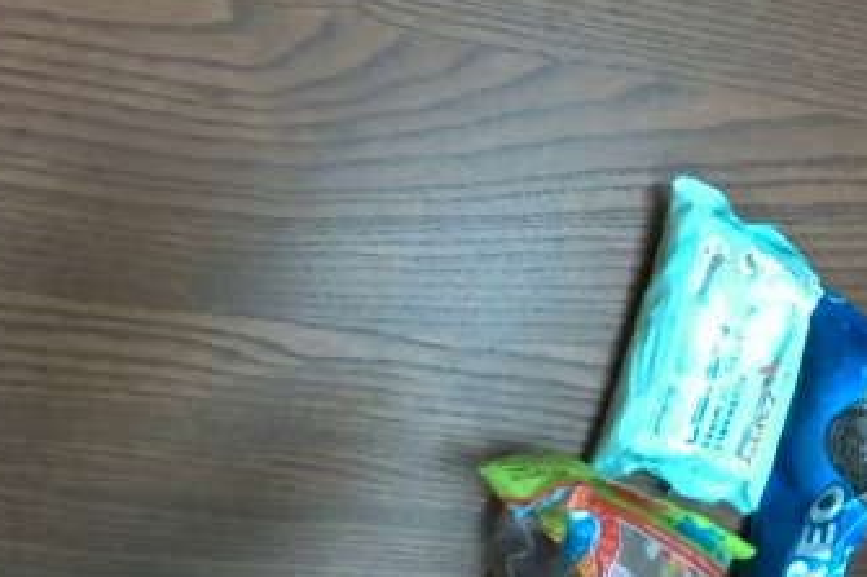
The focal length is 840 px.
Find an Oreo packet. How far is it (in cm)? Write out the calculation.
Location: (865, 358)
Edge pixels: (761, 506), (866, 533)
Size in pixels = √((866 − 761)² + (533 − 506)²) = 108 px
Real size ≈ 4.3 cm
Distance = focal length × real size / size in pixels = 840 × 4.3 / 108 = 33.4 cm
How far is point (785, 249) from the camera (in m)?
0.34
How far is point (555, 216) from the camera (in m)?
0.35
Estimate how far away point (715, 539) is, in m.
0.34
